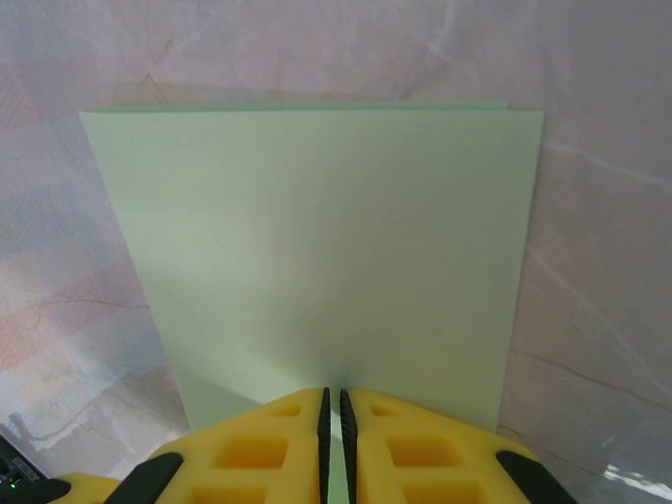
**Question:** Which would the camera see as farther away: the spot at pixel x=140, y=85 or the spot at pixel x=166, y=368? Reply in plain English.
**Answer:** The more distant is the spot at pixel x=166, y=368.

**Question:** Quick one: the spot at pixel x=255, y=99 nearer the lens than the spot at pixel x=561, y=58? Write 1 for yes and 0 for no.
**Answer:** 0

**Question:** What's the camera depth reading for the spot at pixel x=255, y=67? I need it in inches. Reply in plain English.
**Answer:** Looks like 2.7 inches.

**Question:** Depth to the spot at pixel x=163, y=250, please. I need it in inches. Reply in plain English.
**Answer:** Approximately 4.1 inches.

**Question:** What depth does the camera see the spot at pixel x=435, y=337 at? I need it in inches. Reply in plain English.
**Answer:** Around 2.8 inches.

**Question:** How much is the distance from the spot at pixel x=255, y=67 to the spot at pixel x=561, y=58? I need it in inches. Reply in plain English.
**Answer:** roughly 1.8 inches

